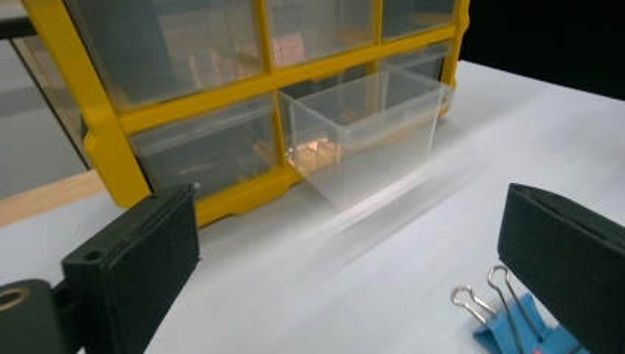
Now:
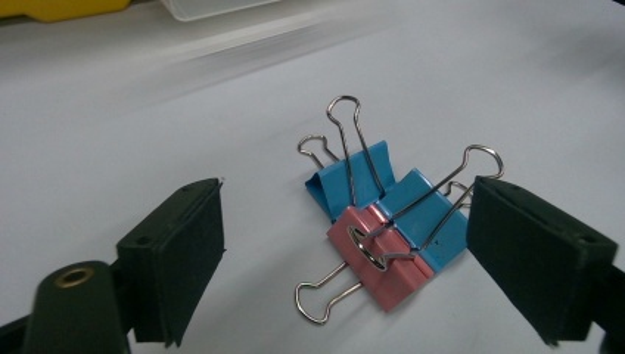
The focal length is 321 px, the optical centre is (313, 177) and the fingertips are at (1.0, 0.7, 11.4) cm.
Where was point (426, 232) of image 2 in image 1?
out of view
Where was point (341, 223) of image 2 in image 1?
out of view
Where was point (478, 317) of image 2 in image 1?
out of view
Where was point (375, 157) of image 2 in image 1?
[525, 306]
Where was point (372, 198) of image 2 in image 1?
[532, 343]
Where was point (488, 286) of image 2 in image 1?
out of view
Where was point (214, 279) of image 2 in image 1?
out of view
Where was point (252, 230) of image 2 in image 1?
out of view
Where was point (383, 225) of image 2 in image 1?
out of view
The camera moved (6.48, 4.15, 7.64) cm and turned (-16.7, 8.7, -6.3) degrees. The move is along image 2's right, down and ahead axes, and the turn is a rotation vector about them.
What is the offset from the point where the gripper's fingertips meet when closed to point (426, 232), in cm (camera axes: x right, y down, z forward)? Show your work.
In image 1: out of view, so can't triangulate
Estimated depth: about 14.8 cm
Right of the camera = (x - centre x) * depth / focal length = (426 - 313) * 14.8 / 321 = 5.2 cm
Down from the camera = (y - centre y) * depth / focal length = (232 - 177) * 14.8 / 321 = 2.5 cm
Offset = (right, down, depth) - fingertips = (5.2, 2.5, 14.8) - (1.0, 0.7, 11.4) = (4.2, 1.8, 3.4) cm
Between the fingers? no
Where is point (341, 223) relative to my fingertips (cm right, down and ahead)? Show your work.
In image 1: out of view, so can't triangulate
Estimated depth: about 14.1 cm
Right of the camera = (x - centre x) * depth / focal length = (341 - 313) * 14.1 / 321 = 1.2 cm
Down from the camera = (y - centre y) * depth / focal length = (223 - 177) * 14.1 / 321 = 2.0 cm
Offset = (right, down, depth) - fingertips = (1.2, 2.0, 14.1) - (1.0, 0.7, 11.4) = (0.2, 1.3, 2.7) cm
Between the fingers? no
